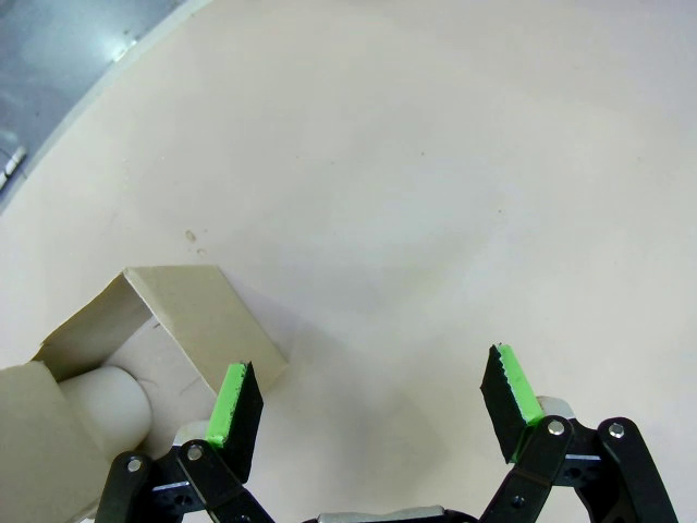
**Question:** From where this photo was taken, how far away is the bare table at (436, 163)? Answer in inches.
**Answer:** 9.3 in

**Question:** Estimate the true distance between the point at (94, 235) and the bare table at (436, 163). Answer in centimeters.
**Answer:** 26.6 cm

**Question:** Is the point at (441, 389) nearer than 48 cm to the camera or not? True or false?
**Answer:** true

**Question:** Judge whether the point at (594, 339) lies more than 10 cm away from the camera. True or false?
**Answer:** true

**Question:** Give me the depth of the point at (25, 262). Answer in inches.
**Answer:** 11.3 in

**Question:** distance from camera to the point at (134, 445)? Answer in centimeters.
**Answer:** 23.6 cm

